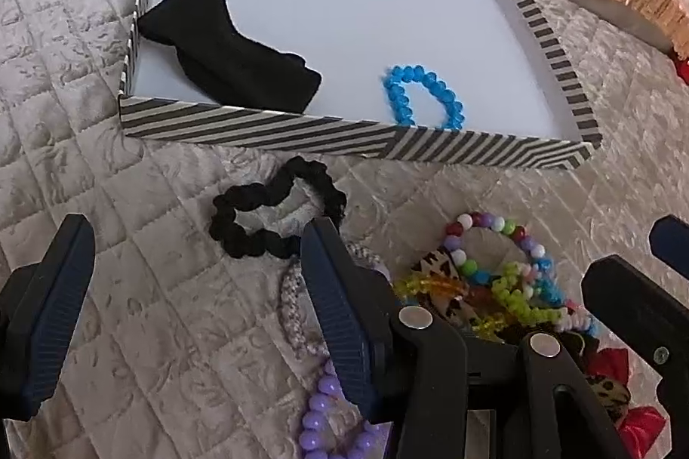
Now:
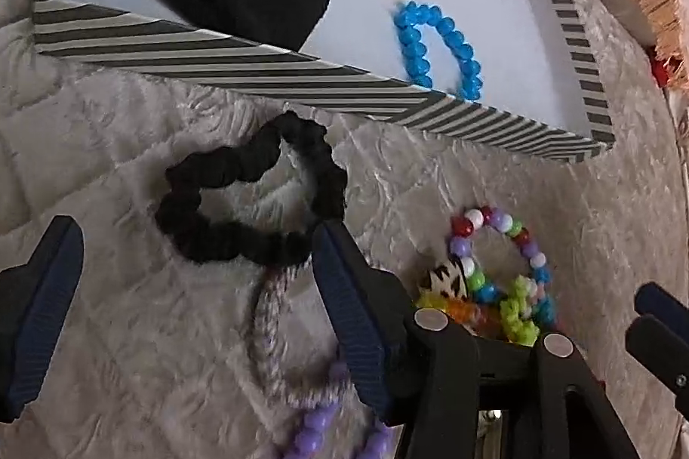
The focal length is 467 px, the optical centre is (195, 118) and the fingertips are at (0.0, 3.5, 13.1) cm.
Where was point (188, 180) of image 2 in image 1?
[227, 202]
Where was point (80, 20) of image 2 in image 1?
[149, 109]
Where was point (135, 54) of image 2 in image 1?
[188, 129]
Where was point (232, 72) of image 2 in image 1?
[254, 133]
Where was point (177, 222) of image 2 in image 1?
[223, 233]
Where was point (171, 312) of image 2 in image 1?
[222, 291]
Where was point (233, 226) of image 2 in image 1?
[261, 233]
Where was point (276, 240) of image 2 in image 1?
[292, 241]
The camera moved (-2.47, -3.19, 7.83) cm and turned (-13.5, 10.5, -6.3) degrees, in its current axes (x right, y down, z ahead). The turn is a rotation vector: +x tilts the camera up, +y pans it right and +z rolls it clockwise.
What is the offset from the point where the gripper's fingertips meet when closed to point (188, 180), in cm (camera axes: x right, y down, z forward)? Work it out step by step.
Same point in image 1: (227, 202)
Lens distortion: small
Without the rotation = (227, 202) rotated by (13.5, -10.5, 6.3) degrees = (138, 89)
Shift in y = 89 − 180 = -91 px
Pixels from centre = 89 − 118 = -29 px
Depth = (focal length × move down − pixels from centre × move ahead) ÷ shift = (467 × (-3.19) − (-29) × 7.83) ÷ (-91) = (-1489.73 − (-227.07)) ÷ (-91) = -1262.66 ÷ (-91) = 13.9 cm
Right of the camera = (x − centre x) × depth ÷ focal length = (188 − 195) × 13.9 ÷ 467 = -0.2 cm
Down from the camera = (y − centre y) × depth ÷ focal length = (180 − 118) × 13.9 ÷ 467 = 1.8 cm
From the fingertips = (right, down, depth) − fingertips = (-0.2, 1.8, 13.9) − (0.0, 3.5, 13.1) = (-0.2, -1.7, 0.8) cm
Between the fingers? maybe
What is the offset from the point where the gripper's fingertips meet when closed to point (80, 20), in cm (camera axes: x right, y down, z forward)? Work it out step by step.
Same point in image 1: (149, 109)
Lens distortion: too large to triangulate
Depth ≈ 13.6 cm
Right of the camera ≈ -3.5 cm
Down from the camera ≈ -3.0 cm
From the fingertips = (right, down, depth) − fingertips = (-3.5, -3.0, 13.6) − (0.0, 3.5, 13.1) = (-3.5, -6.5, 0.5) cm
Between the fingers? no
